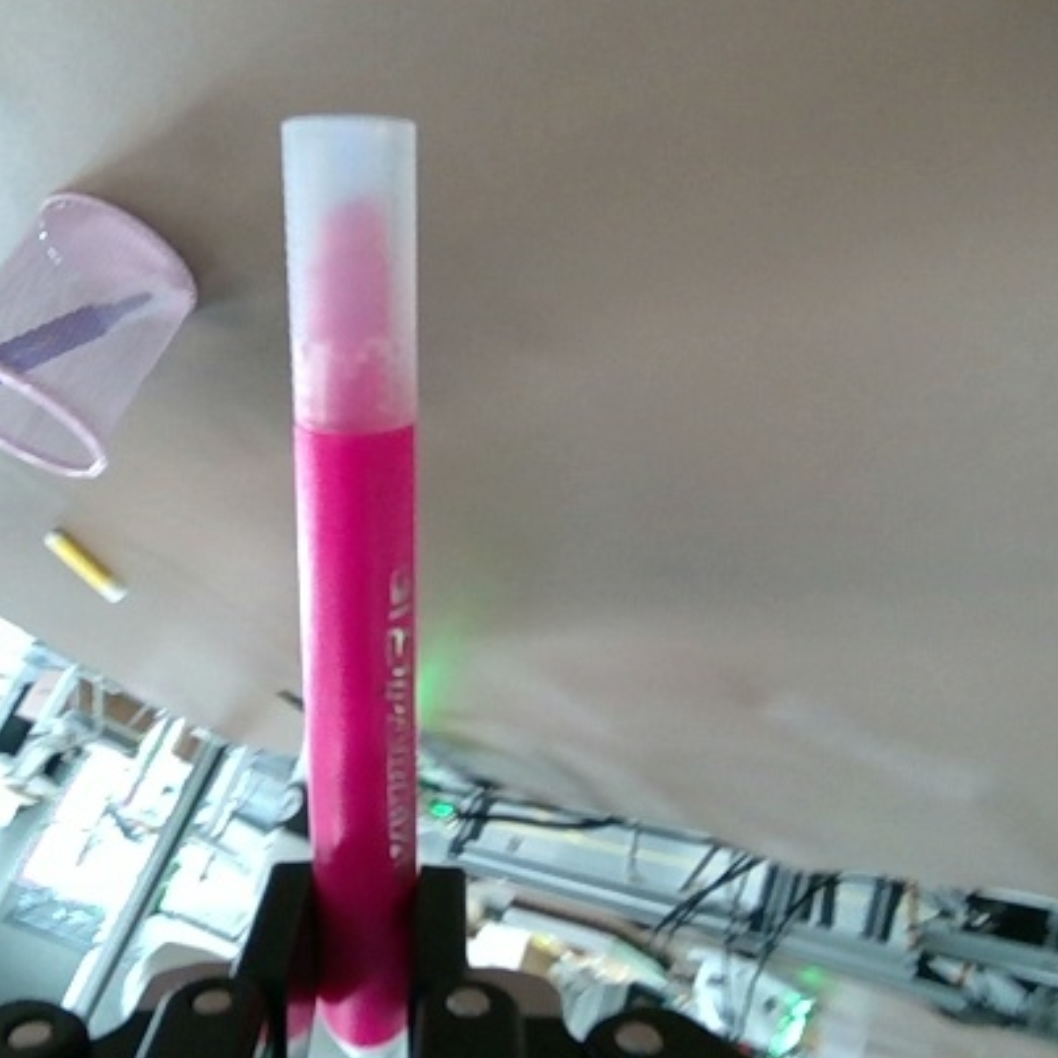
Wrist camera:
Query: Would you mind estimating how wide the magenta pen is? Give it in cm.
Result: 1.4 cm
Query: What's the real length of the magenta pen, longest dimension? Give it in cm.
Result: 12.2 cm
